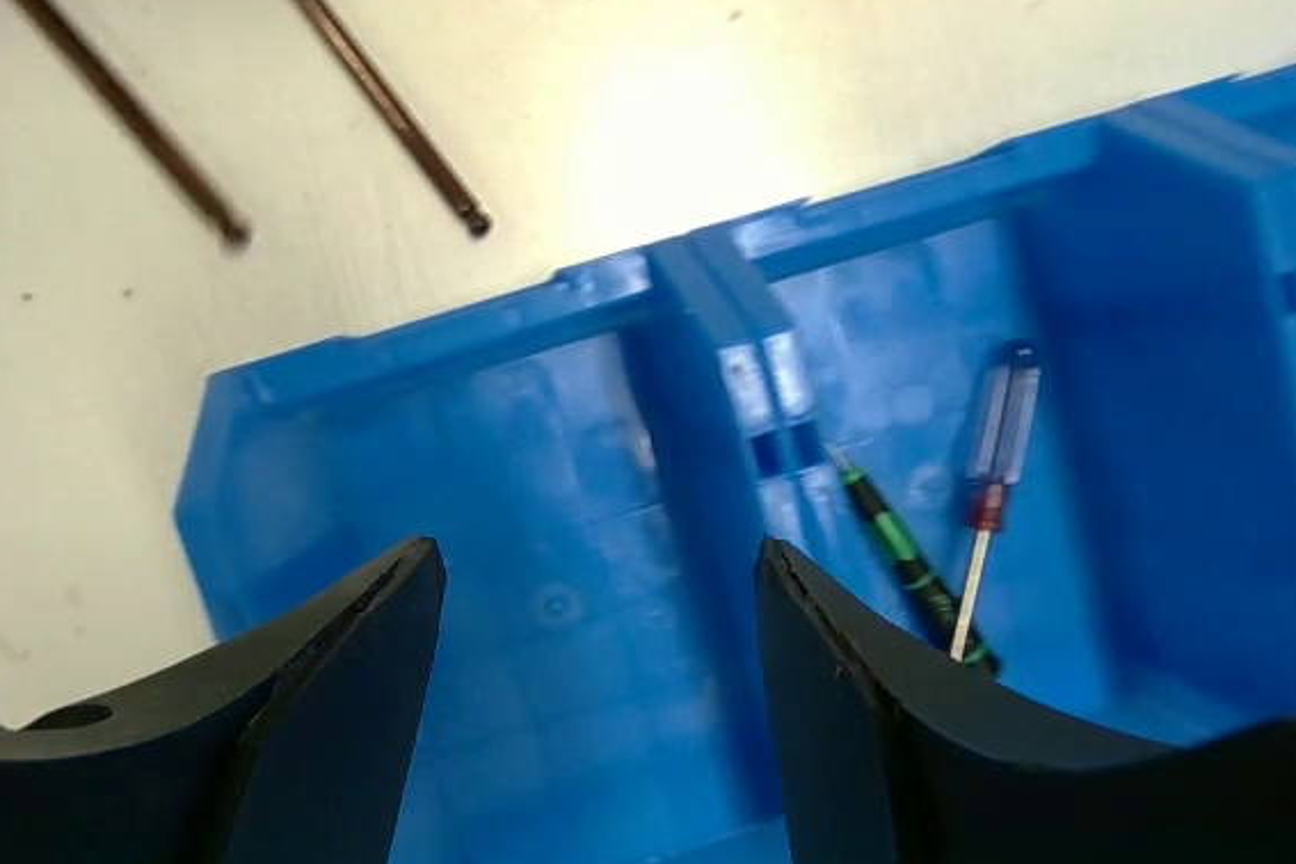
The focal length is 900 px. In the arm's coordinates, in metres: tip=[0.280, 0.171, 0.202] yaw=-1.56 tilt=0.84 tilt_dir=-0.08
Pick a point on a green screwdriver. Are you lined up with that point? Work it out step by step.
Green screwdriver: pixel (888, 529)
Spot straight below the gripper: (568, 477)
Offset right in the picture ≈ 0.119 m
Offset up in the picture ≈ -0.018 m
Picture right, in the arm's axes = (cos(yaw), sin(yaw)) = (cos(-1.56), sin(-1.56)) = (0.011, -1.000)
Picture up, in the arm's axes = (-sin(yaw), cos(yaw)) = (1.000, 0.011)
Move = offset right × picture right + offset up × picture up = 0.119 × (0.011, -1.000) + (-0.018) × (1.000, 0.011) = (-0.017, -0.119) m
Target = tip + move = (0.280, 0.171) + (-0.017, -0.119) = (0.263, 0.052) m
Length of the move = √((-0.017)² + (-0.119)²) = 0.120 m
Lined up (within 0.02 m)? 0.120 ≥ 0.02, so no
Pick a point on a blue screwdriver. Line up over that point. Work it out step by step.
Blue screwdriver: pixel (1006, 408)
Spot straight below the gripper: (568, 477)
Offset right in the picture ≈ 0.166 m
Offset up in the picture ≈ 0.027 m
Picture right, in the arm's axes = (cos(yaw), sin(yaw)) = (cos(-1.56), sin(-1.56)) = (0.011, -1.000)
Picture up, in the arm's axes = (-sin(yaw), cos(yaw)) = (1.000, 0.011)
Move = offset right × picture right + offset up × picture up = 0.166 × (0.011, -1.000) + 0.027 × (1.000, 0.011) = (0.029, -0.166) m
Target = tip + move = (0.280, 0.171) + (0.029, -0.166) = (0.309, 0.005) m
Length of the move = √(0.029² + (-0.166)²) = 0.169 m
Lined up to begin with (within 0.02 m)? 0.169 ≥ 0.02, so no
